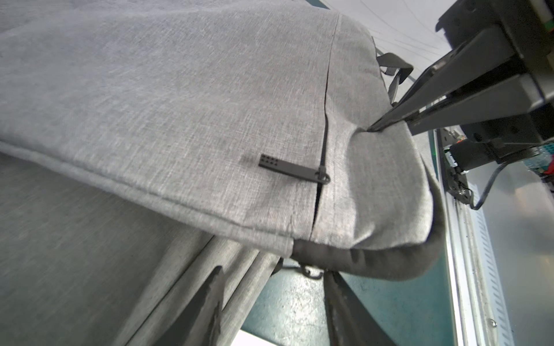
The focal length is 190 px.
the grey laptop bag near [179, 104] ↔ the spot at pixel [164, 289] distance: 11 centimeters.
the grey laptop bag near [179, 104] range from camera: 11 centimeters.
the spot at pixel [151, 54] distance to camera: 14 centimeters.
